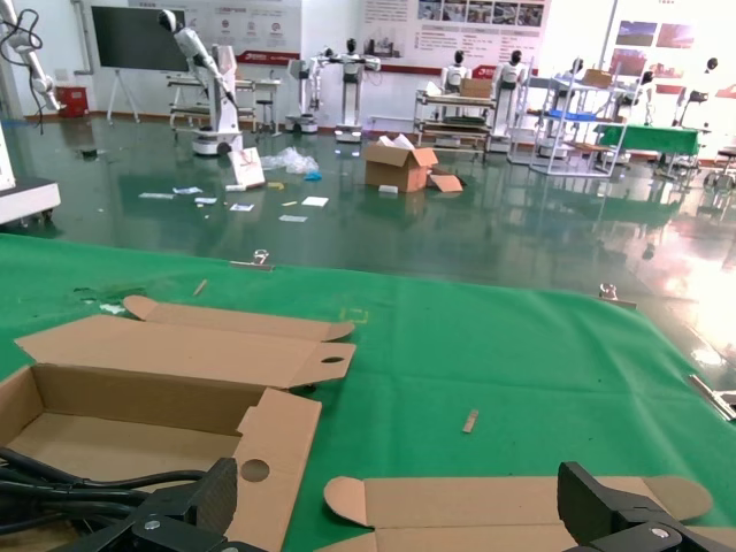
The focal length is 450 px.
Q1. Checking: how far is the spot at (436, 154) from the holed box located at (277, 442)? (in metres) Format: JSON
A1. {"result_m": 5.28}

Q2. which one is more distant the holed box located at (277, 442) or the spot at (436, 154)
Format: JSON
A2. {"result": "spot at (436, 154)"}

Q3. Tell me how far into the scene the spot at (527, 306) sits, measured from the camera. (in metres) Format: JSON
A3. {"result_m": 0.67}

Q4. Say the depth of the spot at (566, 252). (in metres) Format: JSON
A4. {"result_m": 2.93}

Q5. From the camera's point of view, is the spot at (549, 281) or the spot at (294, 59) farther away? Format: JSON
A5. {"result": "spot at (294, 59)"}

